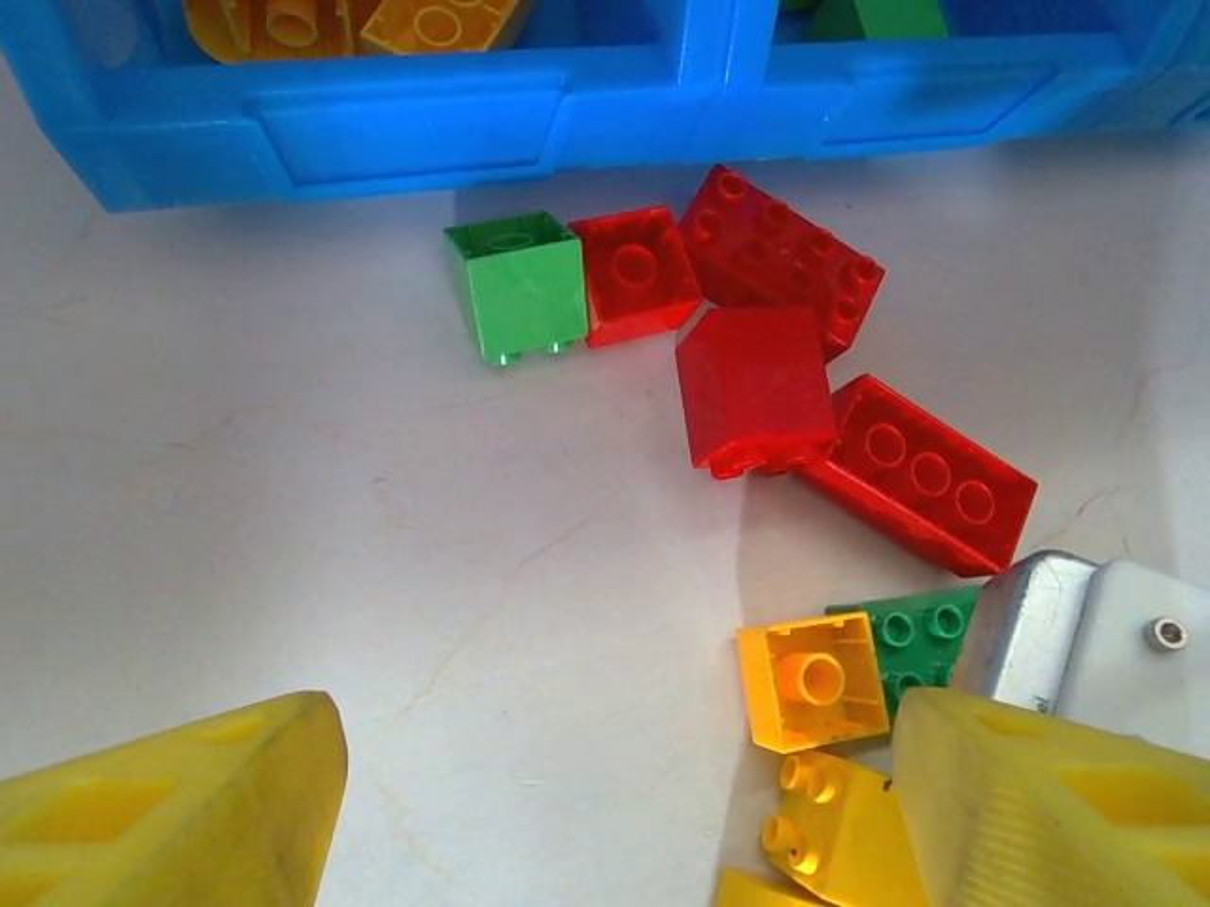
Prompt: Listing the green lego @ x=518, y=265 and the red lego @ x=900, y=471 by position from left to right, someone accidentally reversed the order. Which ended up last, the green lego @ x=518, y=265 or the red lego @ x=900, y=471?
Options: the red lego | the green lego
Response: the green lego

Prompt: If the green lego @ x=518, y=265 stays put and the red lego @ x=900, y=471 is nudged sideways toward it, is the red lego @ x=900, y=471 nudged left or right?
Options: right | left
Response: left

